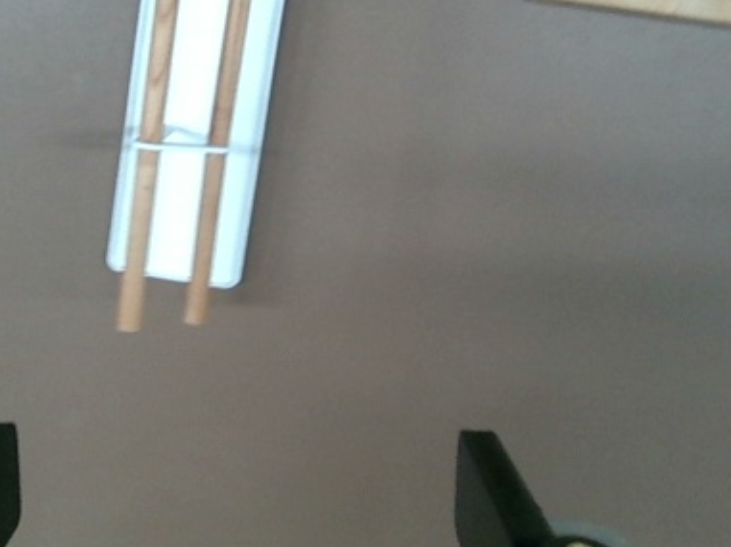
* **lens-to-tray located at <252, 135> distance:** 57.5 cm.
